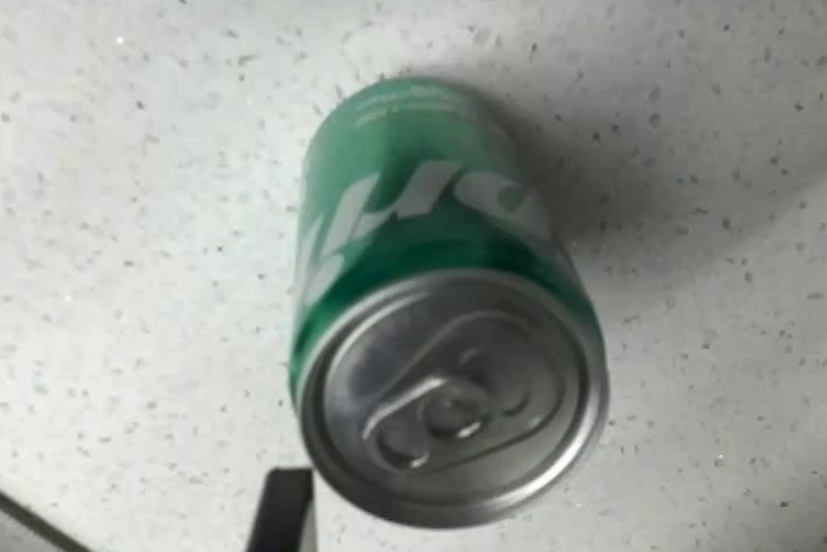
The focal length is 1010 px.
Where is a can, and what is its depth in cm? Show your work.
Location: (447, 339)
Edge pixels: (295, 302), (589, 302)
Size in pixels = 589 − 295 = 294 px
Real size ≈ 5.0 cm
Distance from the camera = focal length × real size / size in pixels = 1010 × 5.0 / 294 = 17.2 cm
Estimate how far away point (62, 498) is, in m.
0.307
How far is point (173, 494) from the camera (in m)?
0.309
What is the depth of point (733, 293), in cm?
28.4
